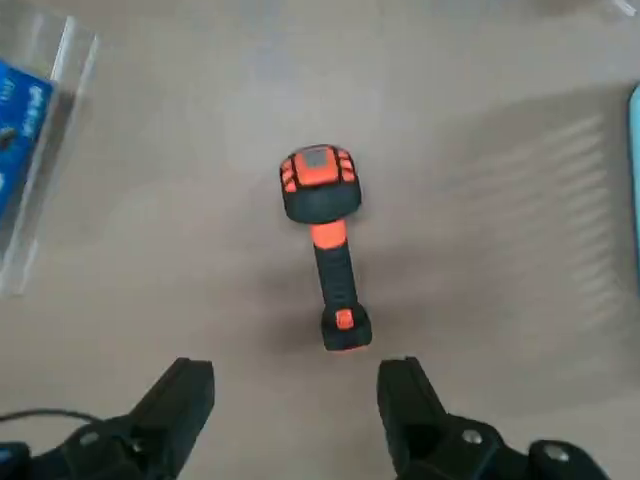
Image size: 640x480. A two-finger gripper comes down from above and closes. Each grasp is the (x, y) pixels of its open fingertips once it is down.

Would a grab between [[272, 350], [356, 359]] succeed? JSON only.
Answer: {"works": false, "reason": "misses"}

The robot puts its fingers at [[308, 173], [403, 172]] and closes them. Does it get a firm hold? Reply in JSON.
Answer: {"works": false, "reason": "finger_hits_object"}

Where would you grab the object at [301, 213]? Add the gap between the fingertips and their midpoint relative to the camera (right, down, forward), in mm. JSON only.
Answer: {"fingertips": [[303, 253], [358, 243]], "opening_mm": 53, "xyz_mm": [8, 4, 368]}

